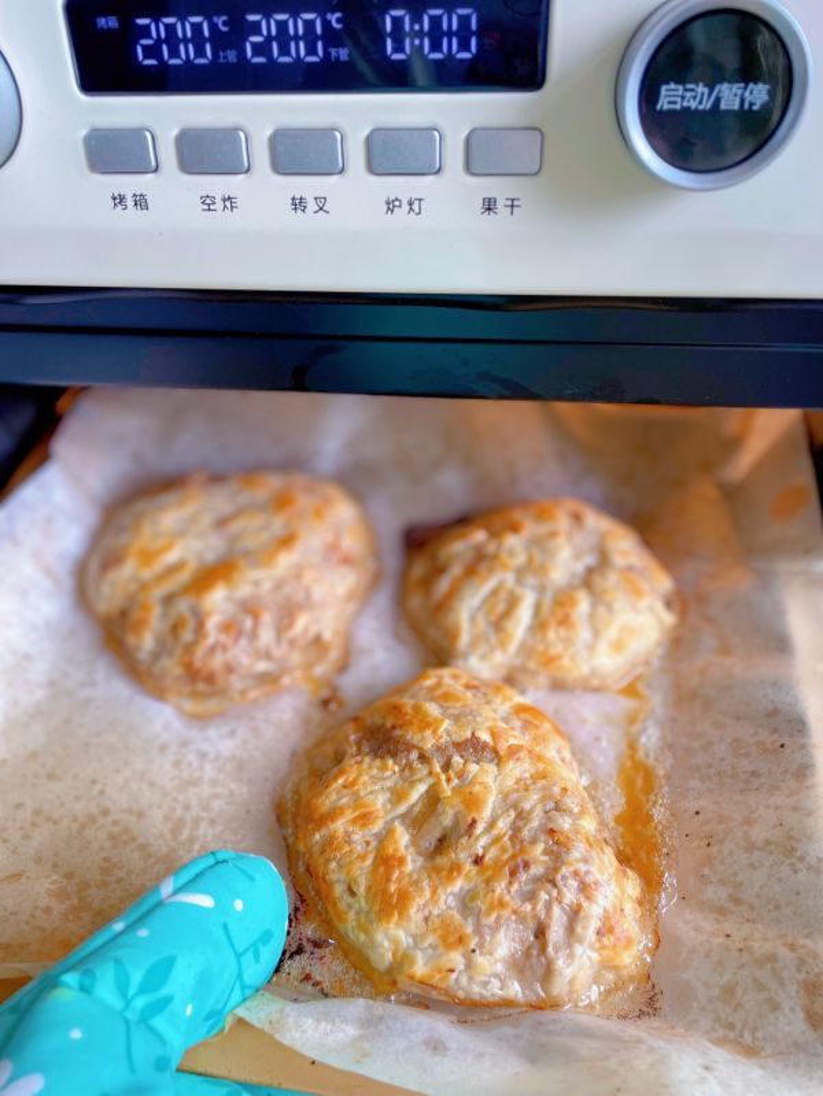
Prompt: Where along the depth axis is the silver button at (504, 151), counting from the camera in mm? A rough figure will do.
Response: 371

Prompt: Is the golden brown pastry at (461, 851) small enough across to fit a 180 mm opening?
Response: Yes

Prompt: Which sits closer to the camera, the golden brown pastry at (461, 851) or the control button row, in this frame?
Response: control button row

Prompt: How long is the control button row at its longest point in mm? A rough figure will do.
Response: 119

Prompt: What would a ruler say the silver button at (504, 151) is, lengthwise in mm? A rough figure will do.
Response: 19

